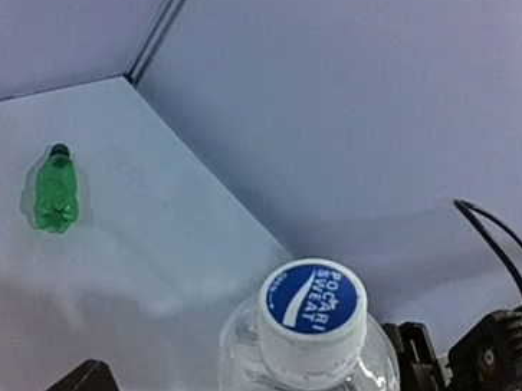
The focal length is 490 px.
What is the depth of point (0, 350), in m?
0.431
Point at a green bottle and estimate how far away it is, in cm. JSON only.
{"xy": [56, 180], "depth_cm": 60.4}
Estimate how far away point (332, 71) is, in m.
0.829
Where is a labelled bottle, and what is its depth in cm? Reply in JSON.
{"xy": [309, 381], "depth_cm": 13.5}
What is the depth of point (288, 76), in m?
0.863
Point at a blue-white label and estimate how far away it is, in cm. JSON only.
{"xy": [312, 298], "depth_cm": 12.8}
